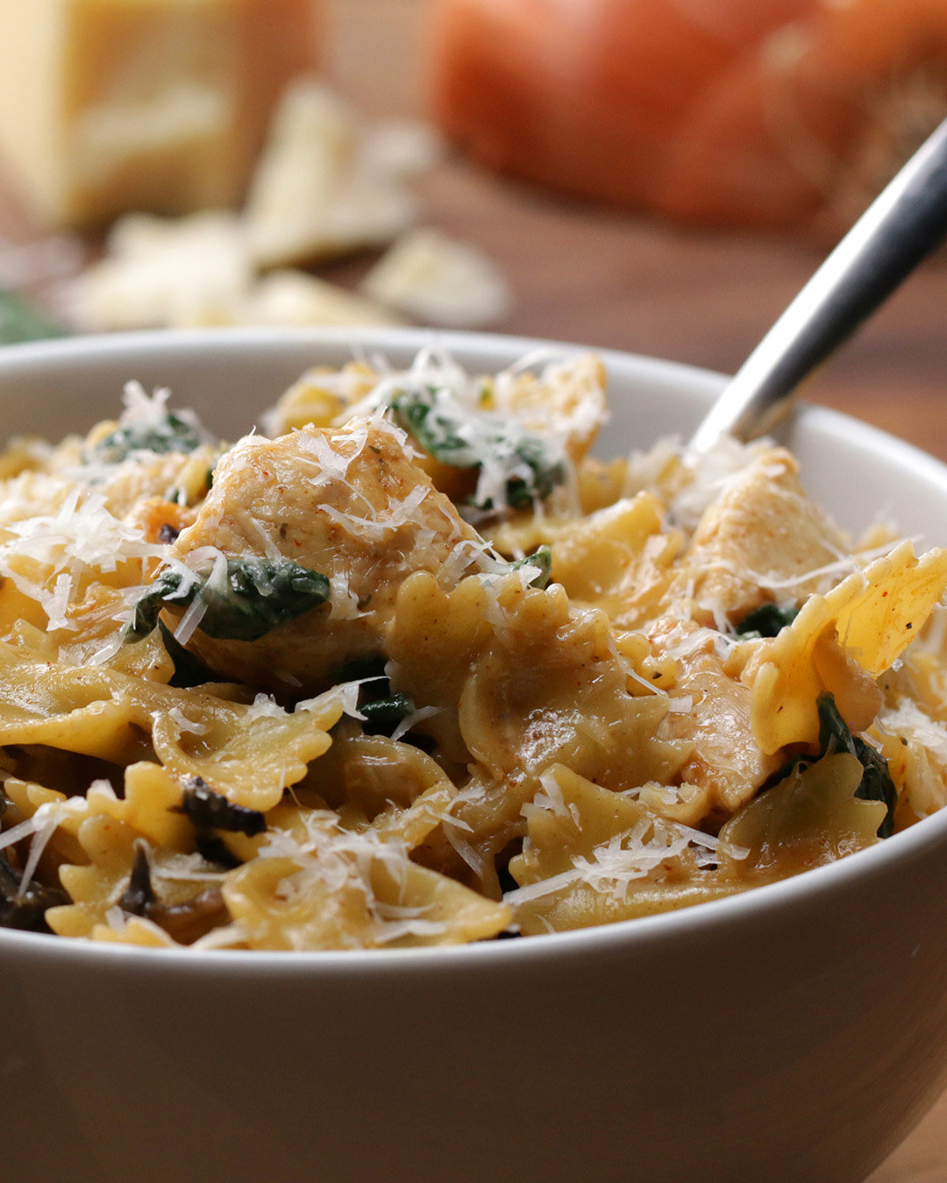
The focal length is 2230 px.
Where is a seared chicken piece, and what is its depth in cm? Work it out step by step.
Location: (328, 536)
Opposite edges: (200, 656), (416, 465)
Size in the image = sqrt((416 - 200)^2 + (656 - 465)^2) = 288 px
Physical size: about 3.4 cm
Depth = focal length * physical size / size in the image = 2230 * 3.4 / 288 = 26.3 cm
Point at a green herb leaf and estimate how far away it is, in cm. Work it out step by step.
Location: (234, 598)
Opposite edges: (135, 611), (329, 587)
Size in the image = sqrt((329 - 135)^2 + (611 - 587)^2) = 195 px
Physical size: about 2.2 cm
Depth = focal length * physical size / size in the image = 2230 * 2.2 / 195 = 25.2 cm
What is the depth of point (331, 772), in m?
0.260
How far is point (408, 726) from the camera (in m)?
0.259
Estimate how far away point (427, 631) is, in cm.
26.1
